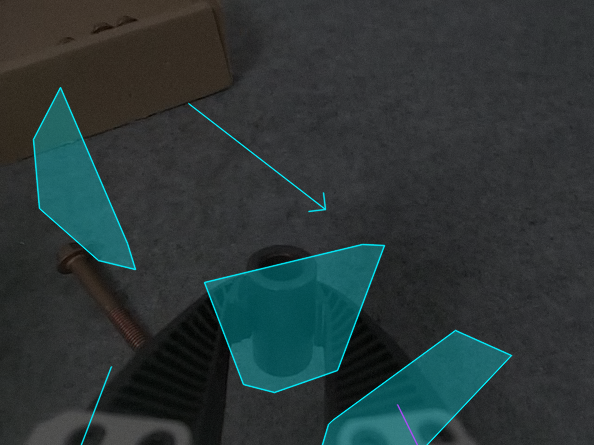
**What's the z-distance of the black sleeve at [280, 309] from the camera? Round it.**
about 11 centimetres

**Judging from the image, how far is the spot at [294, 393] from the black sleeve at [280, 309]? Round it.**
about 12 centimetres

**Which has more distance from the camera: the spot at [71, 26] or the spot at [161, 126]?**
the spot at [71, 26]

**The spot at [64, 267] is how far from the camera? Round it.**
about 24 centimetres

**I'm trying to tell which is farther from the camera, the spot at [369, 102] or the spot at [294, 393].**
the spot at [369, 102]

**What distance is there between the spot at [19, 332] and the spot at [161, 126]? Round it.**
about 15 centimetres

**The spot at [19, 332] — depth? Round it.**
about 23 centimetres

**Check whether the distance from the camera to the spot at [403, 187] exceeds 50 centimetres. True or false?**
false

